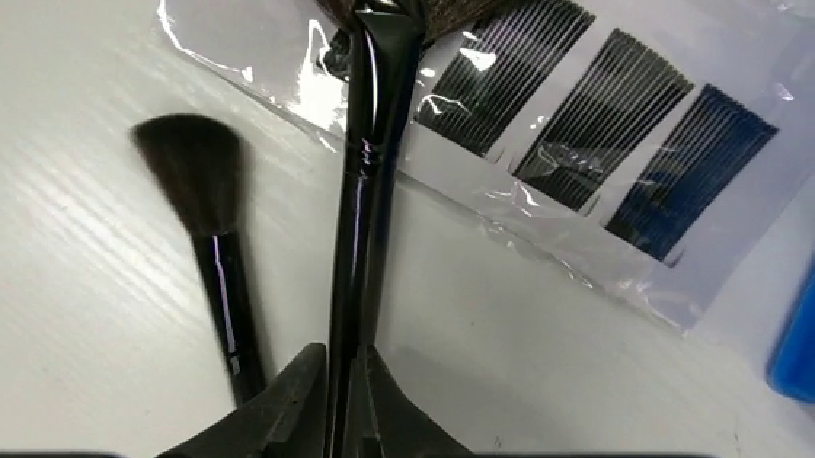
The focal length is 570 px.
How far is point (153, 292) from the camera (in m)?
0.167
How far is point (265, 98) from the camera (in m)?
0.152
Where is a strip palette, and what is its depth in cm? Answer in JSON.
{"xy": [582, 85], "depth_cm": 14.7}
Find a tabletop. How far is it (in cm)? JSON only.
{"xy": [29, 230], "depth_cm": 16.4}
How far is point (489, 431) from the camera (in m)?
0.174
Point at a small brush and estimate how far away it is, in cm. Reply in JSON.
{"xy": [216, 244], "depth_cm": 15.6}
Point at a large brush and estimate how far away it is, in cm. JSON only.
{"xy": [360, 201], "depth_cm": 14.9}
